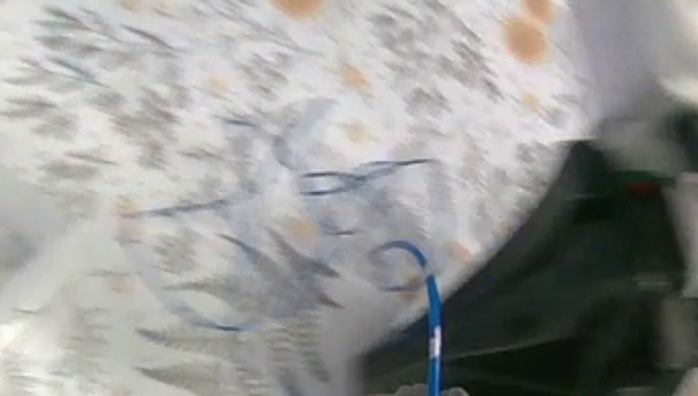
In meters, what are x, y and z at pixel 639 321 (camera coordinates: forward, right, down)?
(0.238, 0.082, 0.035)

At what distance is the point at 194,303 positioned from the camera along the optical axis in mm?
478

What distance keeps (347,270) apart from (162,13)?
186 mm

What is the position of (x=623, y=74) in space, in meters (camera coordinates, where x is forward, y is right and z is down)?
(0.195, 0.062, -0.028)

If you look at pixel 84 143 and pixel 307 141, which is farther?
pixel 307 141

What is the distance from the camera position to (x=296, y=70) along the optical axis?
1.858 feet

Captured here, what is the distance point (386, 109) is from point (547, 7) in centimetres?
19.1

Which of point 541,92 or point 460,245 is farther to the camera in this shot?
point 541,92

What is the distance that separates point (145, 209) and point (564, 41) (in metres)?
0.361

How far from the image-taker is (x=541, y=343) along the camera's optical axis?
0.891ft

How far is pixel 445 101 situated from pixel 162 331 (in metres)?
0.257

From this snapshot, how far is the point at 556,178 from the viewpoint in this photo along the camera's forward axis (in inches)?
9.92

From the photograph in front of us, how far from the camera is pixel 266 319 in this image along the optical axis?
0.491m

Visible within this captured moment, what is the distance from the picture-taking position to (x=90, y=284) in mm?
459

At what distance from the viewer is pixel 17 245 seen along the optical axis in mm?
453

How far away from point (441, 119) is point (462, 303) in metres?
0.330

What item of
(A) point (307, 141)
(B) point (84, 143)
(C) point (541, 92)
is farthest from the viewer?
(C) point (541, 92)

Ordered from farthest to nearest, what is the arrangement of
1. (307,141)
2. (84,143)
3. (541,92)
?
1. (541,92)
2. (307,141)
3. (84,143)

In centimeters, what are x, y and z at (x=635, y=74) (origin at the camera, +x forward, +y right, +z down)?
(19.1, 6.3, -2.7)

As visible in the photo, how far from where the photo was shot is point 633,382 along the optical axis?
25.8 cm

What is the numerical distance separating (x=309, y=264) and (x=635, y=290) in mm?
306

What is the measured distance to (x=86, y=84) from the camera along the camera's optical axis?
50.4 centimetres
